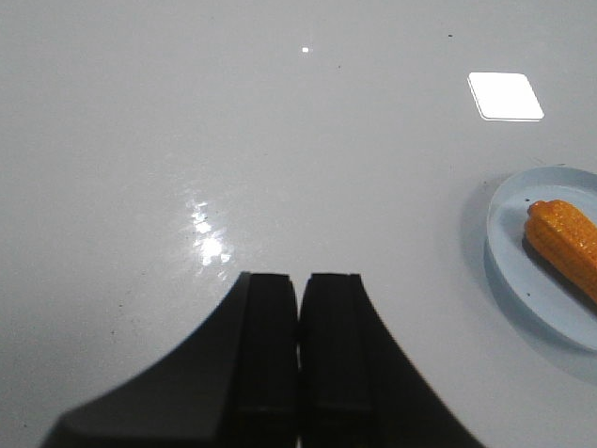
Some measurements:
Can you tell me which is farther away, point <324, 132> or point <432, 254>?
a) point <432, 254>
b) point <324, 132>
b)
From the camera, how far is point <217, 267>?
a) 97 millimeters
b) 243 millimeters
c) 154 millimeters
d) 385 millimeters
d)
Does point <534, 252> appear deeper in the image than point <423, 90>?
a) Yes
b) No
b)
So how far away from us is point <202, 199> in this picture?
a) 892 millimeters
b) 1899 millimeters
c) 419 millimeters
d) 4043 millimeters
c)
